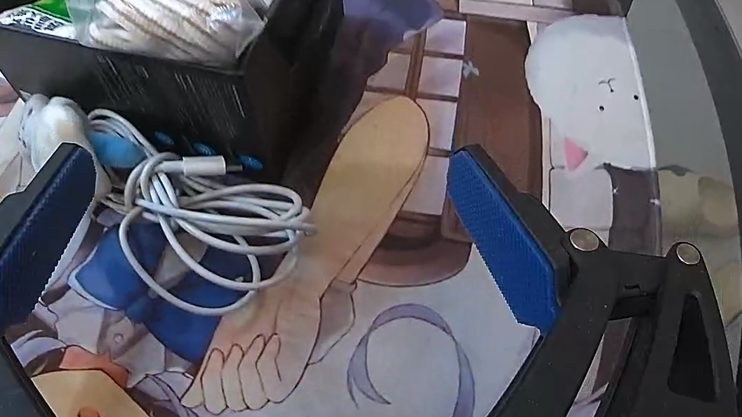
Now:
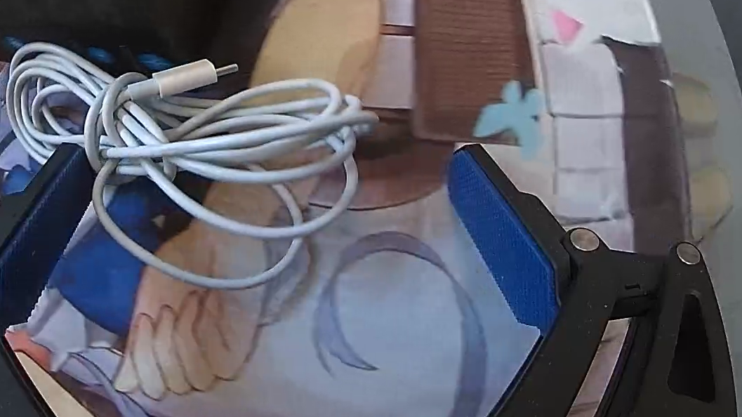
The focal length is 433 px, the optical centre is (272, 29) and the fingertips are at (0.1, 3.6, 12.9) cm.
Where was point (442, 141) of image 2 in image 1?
[462, 242]
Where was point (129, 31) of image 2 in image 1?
[237, 141]
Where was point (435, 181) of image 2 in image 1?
[453, 269]
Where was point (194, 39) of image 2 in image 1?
[281, 150]
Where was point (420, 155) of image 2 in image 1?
[444, 250]
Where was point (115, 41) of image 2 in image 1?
[223, 144]
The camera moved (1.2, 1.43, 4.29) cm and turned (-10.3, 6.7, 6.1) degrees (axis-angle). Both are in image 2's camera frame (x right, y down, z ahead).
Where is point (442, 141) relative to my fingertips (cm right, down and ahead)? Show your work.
In image 1: (462, 242)
Lens distortion: too large to triangulate
Depth ≈ 12.1 cm
Right of the camera ≈ 5.2 cm
Down from the camera ≈ 3.4 cm
From the fingertips = (right, down, depth) - fingertips = (5.2, 3.4, 12.1) - (0.1, 3.6, 12.9) = (5.1, -0.2, -0.8) cm
Between the fingers? no
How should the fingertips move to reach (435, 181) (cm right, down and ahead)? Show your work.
In image 1: (453, 269)
Lens distortion: too large to triangulate
Depth ≈ 11.5 cm
Right of the camera ≈ 4.8 cm
Down from the camera ≈ 4.5 cm
From the fingertips = (right, down, depth) - fingertips = (4.8, 4.5, 11.5) - (0.1, 3.6, 12.9) = (4.7, 0.9, -1.4) cm
Between the fingers? maybe
